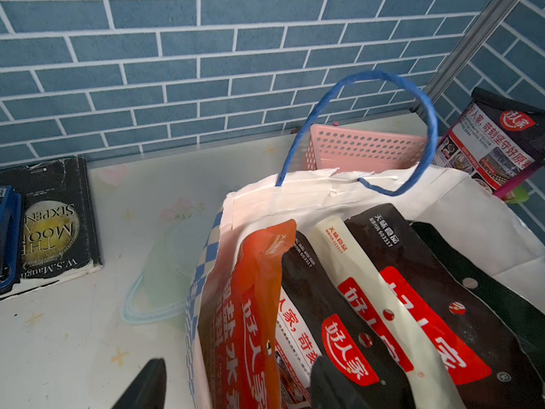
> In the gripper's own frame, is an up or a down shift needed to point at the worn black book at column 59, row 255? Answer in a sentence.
In the gripper's frame, the vertical direction toward the worn black book at column 59, row 255 is down.
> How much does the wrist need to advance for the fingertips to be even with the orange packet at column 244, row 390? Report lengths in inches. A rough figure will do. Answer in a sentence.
In the gripper's forward direction, the gap from the tips to the orange packet at column 244, row 390 measures 2in.
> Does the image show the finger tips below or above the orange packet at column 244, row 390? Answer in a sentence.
In the image, the finger tips are above the orange packet at column 244, row 390.
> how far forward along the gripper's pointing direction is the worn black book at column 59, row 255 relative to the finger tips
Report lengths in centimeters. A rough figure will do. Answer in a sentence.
Along the tool axis, the worn black book at column 59, row 255 sits beyond the tool tip by 28cm.
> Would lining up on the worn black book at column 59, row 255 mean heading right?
No
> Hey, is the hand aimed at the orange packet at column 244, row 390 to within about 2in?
No
